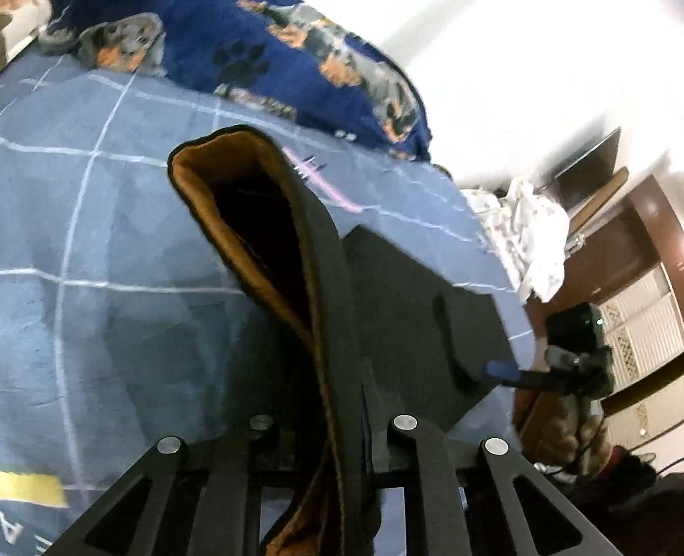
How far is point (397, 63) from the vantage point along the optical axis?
583 mm

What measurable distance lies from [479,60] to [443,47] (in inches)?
5.54

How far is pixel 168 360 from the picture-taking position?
0.16m

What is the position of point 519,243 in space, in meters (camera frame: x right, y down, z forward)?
(0.803, -0.159, 1.193)

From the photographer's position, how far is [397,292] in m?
0.34

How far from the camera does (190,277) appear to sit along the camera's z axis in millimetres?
199

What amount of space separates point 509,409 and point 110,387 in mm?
542

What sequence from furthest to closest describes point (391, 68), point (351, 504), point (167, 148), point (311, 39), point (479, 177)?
1. point (479, 177)
2. point (391, 68)
3. point (311, 39)
4. point (167, 148)
5. point (351, 504)

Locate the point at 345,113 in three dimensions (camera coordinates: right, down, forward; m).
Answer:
(0.009, -0.276, 0.453)

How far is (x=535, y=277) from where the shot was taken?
3.551 feet

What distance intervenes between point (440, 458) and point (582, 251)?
15.092 ft

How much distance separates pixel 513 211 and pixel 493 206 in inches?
7.02

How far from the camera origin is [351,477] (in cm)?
6.2

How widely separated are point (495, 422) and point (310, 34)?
65.9 cm

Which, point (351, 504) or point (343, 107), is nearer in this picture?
point (351, 504)

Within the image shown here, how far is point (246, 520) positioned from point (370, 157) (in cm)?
57.0

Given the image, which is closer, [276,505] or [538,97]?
[276,505]

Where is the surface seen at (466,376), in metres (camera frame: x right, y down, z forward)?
(0.164, 0.128, 0.359)

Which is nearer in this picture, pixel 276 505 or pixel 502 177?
pixel 276 505

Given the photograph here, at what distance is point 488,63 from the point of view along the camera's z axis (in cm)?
62.6

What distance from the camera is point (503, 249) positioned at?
1147 millimetres

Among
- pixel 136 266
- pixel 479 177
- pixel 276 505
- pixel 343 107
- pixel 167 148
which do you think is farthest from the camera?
pixel 479 177

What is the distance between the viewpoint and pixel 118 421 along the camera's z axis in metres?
0.12
